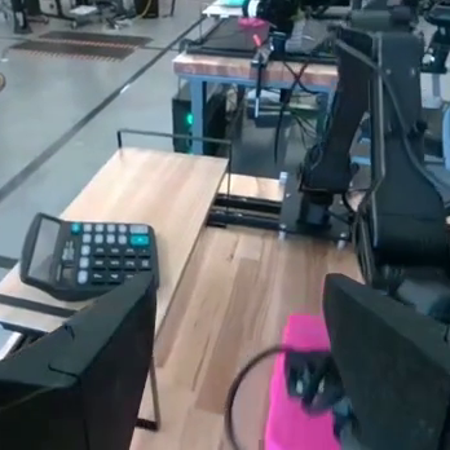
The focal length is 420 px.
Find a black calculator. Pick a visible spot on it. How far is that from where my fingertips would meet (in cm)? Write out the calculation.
Where the fingertips would meet: at (248, 294), depth: about 11.0 cm
Black calculator: at (89, 254), depth: about 48.6 cm
Ahead = object depth - fingertip depth = 48.6 - 11.0 = 37.6 cm
Right of the fingertips: about -14.9 cm
Down from the fingertips: about 1.9 cm
Distance = sqrt(ahead^2 + right^2 + down^2) = sqrt(37.6^2 + (-14.9)^2 + 1.9^2) = 40.5 cm
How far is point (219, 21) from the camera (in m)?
2.414
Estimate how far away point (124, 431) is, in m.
0.081
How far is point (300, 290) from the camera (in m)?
0.687
